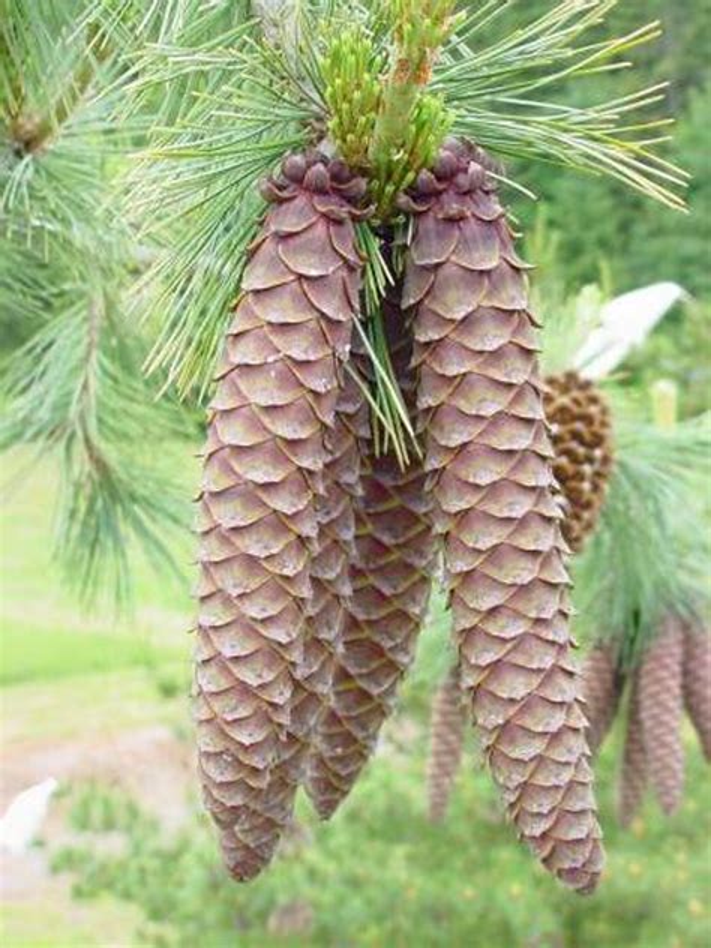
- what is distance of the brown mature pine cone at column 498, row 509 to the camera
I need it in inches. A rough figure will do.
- Estimated at 29 in.
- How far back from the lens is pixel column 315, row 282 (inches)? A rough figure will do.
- Depth: 29 in.
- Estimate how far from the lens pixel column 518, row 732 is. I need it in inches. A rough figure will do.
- 28 in, roughly.
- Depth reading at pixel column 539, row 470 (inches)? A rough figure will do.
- Its depth is about 29 in.
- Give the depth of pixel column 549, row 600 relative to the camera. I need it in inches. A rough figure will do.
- Roughly 29 in.
